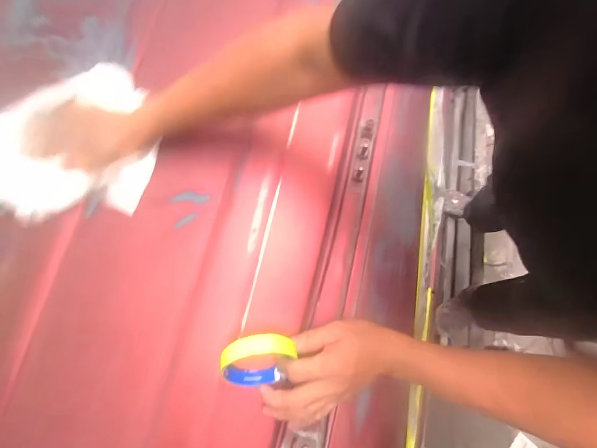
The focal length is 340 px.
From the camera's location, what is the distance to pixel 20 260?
434 mm

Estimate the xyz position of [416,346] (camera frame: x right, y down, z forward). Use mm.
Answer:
(134, 139, 374)

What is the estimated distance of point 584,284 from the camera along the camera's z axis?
0.553 m

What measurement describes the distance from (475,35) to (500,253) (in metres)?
2.088

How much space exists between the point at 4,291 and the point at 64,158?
18.0 centimetres

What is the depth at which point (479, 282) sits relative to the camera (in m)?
1.244

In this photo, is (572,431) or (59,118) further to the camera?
(59,118)

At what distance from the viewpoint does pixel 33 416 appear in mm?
382

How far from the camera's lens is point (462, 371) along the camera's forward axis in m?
0.349

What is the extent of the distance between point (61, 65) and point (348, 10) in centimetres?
48.2

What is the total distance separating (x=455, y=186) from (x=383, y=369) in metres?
1.311

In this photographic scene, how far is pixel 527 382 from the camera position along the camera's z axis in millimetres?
317

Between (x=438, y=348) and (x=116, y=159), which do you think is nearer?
(x=438, y=348)

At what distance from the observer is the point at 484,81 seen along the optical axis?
10.46 inches

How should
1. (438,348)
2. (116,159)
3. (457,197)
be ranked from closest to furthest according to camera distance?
(438,348) < (116,159) < (457,197)

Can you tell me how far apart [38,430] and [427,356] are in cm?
43.5

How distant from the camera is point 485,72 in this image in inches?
10.19

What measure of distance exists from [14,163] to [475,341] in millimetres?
1750

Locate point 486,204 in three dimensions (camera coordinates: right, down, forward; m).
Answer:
(0.580, -0.058, 1.011)

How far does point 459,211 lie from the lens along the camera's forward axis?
130.0 cm

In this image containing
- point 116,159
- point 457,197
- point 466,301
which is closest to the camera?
point 116,159

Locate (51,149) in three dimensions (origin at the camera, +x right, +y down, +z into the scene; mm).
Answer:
(-317, -96, 444)

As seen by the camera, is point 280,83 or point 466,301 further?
point 466,301
